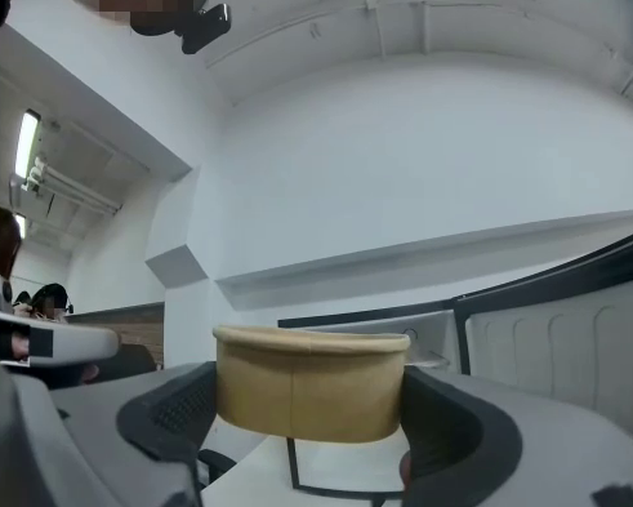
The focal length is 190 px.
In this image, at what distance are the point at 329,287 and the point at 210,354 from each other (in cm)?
64.5

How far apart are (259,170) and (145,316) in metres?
1.476

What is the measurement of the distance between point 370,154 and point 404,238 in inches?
18.23

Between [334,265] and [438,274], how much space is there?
0.471m

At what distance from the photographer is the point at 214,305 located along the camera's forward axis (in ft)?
2.890

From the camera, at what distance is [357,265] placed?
2.932 feet

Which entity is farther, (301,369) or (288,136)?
(288,136)

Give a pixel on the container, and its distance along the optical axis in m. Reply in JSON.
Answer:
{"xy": [308, 383], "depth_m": 0.059}

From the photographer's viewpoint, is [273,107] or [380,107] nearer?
[380,107]

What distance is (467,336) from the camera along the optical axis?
28.3 cm

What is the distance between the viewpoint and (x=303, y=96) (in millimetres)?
1239

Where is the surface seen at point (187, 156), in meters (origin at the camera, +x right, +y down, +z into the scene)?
(-0.762, -0.599, 0.995)

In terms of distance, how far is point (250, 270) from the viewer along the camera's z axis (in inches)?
34.13

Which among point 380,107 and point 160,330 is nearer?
point 380,107

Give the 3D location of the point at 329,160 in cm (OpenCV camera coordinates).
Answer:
(6.5, -46.8, 94.7)

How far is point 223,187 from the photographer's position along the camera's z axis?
1.128m

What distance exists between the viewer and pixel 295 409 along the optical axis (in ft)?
0.187

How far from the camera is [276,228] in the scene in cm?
89.9
